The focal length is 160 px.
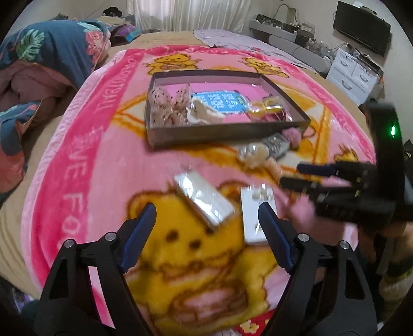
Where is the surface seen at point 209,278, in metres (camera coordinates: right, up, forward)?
(0.003, -0.114, 0.131)

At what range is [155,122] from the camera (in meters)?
0.235

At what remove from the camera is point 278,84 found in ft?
1.461

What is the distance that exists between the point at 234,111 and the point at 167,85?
18.5cm

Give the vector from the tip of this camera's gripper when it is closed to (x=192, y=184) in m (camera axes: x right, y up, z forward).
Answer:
(-0.014, 0.013, 0.045)

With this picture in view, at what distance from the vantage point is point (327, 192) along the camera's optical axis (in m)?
0.117

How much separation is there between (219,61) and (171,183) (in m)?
0.533

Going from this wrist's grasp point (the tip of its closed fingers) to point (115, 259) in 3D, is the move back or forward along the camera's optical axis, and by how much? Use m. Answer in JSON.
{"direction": "back", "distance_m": 0.071}

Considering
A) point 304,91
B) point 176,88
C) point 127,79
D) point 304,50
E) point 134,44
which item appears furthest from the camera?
point 304,50

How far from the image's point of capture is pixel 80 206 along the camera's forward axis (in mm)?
161

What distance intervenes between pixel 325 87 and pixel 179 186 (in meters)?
0.878

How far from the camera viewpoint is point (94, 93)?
0.330 meters

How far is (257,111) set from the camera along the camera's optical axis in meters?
0.281

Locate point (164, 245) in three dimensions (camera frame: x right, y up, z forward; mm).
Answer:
(-42, -82, 143)

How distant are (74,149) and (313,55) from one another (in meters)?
2.186

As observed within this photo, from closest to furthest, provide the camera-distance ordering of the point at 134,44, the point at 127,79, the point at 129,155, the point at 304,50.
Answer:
the point at 129,155 → the point at 127,79 → the point at 134,44 → the point at 304,50

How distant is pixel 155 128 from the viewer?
0.200 metres

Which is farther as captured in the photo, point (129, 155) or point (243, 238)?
point (129, 155)

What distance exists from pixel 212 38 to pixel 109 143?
1.103 meters

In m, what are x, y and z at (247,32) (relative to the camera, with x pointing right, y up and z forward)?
(0.762, 2.425, 2.113)

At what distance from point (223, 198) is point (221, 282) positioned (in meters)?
0.095

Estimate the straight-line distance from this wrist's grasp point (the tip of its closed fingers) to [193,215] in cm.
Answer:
4.5

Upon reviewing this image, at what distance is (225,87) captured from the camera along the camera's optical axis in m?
0.370

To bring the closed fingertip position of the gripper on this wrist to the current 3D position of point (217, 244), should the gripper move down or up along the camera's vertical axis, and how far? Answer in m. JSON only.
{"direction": "down", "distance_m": 0.047}

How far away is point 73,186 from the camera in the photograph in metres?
0.174

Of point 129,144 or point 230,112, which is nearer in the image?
point 129,144

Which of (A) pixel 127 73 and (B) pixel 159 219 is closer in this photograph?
(B) pixel 159 219
